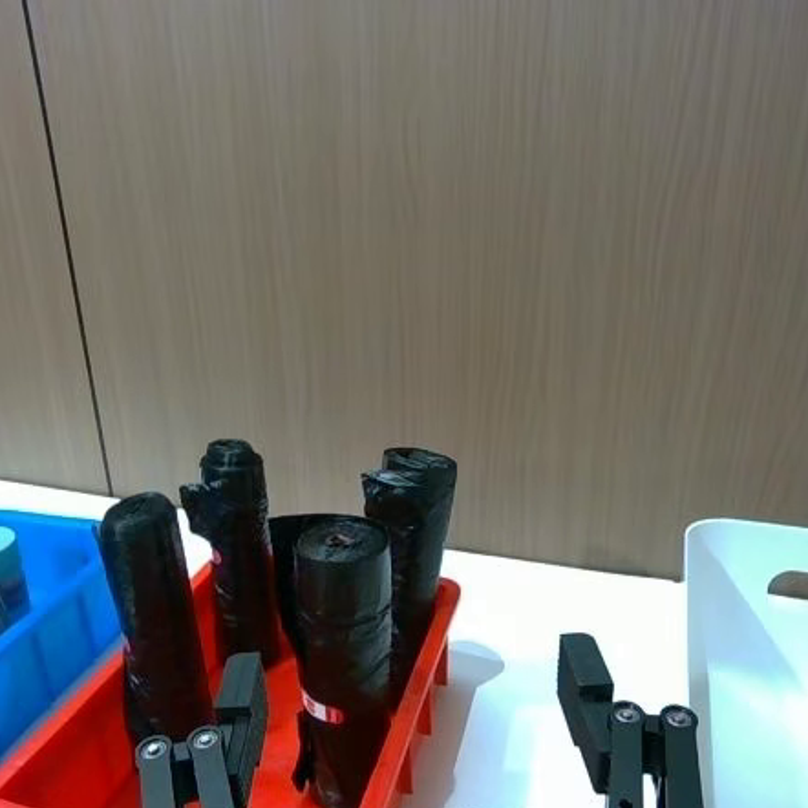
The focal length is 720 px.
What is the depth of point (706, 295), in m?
0.512
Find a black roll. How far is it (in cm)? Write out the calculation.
Pixel: (165, 680)
Endpoints: (122, 622), (192, 612)
Span in pixels = √((192 - 122)² + (622 - 612)²) = 71 px
Actual span ≈ 3.6 cm
Depth = focal length × actual span / span in pixels = 720 × 3.6 / 71 = 36.5 cm
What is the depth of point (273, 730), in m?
0.446
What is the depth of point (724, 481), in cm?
55.9
